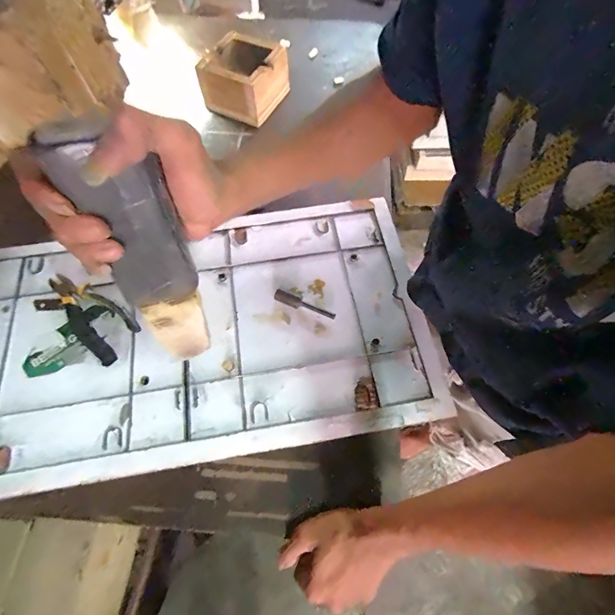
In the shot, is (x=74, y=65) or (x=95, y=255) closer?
(x=95, y=255)

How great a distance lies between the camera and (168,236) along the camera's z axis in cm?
23.3

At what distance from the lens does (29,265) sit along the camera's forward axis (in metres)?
0.50

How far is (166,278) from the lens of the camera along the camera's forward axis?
10.02 inches

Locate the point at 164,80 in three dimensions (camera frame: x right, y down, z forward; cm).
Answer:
(-34.8, -55.3, 84.2)

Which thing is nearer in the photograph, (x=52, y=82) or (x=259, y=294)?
(x=52, y=82)

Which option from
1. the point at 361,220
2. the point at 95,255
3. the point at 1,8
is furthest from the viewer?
the point at 361,220

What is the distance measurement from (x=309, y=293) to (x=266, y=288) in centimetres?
6.1

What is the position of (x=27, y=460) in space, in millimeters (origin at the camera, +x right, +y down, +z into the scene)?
(-314, 172, 389)

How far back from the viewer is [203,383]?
42.9cm

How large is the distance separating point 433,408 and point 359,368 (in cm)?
9.8

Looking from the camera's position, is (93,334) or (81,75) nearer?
(81,75)

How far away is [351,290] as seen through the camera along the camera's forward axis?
0.48 meters

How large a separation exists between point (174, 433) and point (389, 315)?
30.4 centimetres

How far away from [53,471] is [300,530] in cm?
28.0

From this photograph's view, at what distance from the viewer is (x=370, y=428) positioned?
41.2cm

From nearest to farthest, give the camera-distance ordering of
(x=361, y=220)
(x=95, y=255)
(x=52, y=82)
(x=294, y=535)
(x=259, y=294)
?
(x=95, y=255)
(x=52, y=82)
(x=294, y=535)
(x=259, y=294)
(x=361, y=220)

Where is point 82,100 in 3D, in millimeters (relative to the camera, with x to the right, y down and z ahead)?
(-222, -205, 341)

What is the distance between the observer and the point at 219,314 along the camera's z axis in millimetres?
464

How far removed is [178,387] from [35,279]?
0.885 ft

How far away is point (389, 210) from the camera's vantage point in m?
0.56

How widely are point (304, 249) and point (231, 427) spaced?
263 mm

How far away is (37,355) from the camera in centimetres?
44.4
